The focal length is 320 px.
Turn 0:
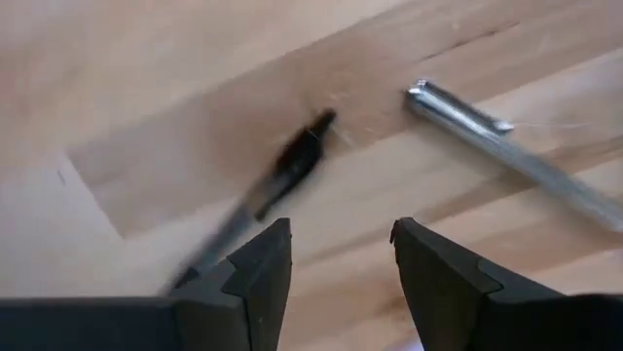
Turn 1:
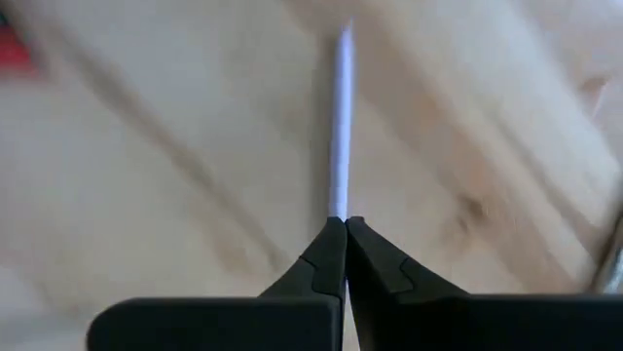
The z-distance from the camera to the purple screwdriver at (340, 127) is 155 mm.
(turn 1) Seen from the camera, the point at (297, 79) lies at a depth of 149 mm.
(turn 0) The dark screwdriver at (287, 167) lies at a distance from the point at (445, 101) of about 67 mm.
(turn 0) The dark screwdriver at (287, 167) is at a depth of 131 mm.
